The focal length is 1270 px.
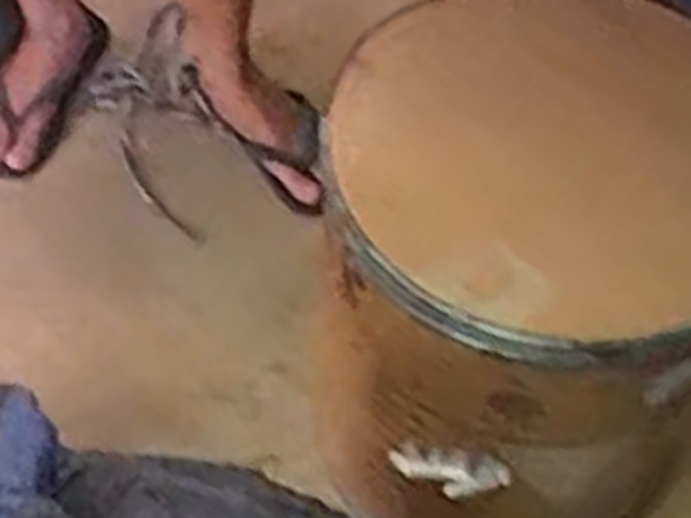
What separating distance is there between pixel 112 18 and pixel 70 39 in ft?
0.63

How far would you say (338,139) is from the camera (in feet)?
3.26

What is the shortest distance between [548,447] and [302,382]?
0.39 meters

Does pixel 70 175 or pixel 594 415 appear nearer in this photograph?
pixel 594 415

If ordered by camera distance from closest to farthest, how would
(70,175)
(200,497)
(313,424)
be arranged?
1. (200,497)
2. (313,424)
3. (70,175)

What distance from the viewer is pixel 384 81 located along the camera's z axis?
104.5cm

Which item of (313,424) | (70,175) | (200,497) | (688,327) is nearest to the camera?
(200,497)

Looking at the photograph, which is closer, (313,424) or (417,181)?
(417,181)

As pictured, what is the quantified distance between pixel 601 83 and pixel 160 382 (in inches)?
23.51

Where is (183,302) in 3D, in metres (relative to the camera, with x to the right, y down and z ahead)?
(-0.188, 0.049, 1.454)

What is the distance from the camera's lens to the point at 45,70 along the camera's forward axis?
5.068 ft

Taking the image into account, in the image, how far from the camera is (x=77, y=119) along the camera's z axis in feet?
5.12

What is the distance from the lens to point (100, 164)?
1.55 m

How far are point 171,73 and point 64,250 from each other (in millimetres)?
303

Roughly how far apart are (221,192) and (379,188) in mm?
572

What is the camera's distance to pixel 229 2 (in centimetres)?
133.5

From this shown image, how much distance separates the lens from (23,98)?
1541 mm

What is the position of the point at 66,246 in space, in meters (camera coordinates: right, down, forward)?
(-0.334, -0.015, 1.492)

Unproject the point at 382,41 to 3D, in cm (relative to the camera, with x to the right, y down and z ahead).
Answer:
(3.1, -18.4, 106.5)

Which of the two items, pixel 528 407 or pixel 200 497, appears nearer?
pixel 200 497

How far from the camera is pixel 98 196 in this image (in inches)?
60.04

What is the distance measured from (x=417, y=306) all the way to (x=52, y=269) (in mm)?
663

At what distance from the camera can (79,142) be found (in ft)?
5.10
